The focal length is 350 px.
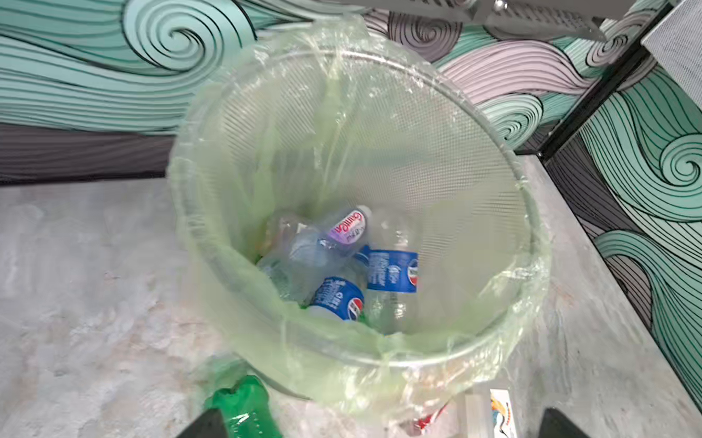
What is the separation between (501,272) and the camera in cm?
23.3

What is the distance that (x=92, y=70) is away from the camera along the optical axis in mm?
428

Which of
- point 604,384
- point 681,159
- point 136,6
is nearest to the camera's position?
point 136,6

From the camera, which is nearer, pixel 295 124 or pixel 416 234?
pixel 295 124

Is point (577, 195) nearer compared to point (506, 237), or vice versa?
point (506, 237)

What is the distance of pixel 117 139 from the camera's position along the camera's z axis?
502mm

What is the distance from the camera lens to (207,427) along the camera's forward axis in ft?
0.285

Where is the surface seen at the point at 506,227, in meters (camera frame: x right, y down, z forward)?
(0.130, 0.007, 0.283)

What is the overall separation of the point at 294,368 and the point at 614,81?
80.5 cm

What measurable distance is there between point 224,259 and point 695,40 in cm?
71.9

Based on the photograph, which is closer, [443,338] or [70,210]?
[443,338]

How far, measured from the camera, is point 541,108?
715 millimetres

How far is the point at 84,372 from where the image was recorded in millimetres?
396

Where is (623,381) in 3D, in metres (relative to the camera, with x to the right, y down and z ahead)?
(0.441, 0.246, 0.532)

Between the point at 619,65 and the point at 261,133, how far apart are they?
2.357 ft

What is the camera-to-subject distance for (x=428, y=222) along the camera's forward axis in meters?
0.392

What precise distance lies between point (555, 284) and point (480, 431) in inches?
11.81

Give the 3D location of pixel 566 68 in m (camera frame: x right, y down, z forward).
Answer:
(0.408, -0.266, 0.634)

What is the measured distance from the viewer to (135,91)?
0.460m

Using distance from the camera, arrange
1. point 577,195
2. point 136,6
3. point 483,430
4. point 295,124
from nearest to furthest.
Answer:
point 295,124
point 136,6
point 483,430
point 577,195

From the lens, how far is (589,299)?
605 mm

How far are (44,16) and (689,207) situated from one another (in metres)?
0.941

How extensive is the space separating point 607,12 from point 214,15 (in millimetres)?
424
